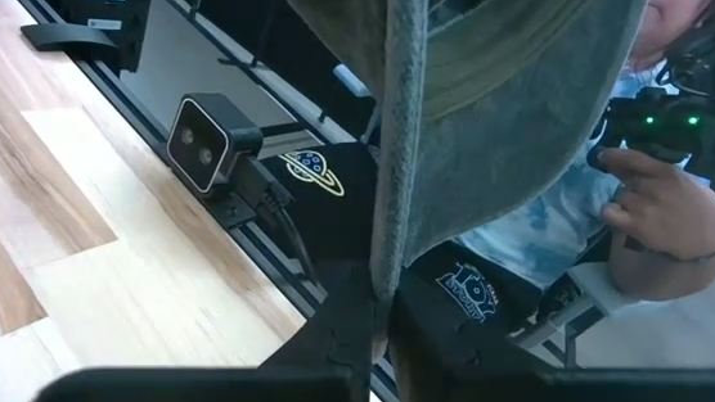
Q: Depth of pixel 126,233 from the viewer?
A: roughly 0.213 meters
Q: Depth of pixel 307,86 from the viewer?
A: roughly 2.257 meters
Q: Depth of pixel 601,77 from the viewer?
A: roughly 0.119 meters
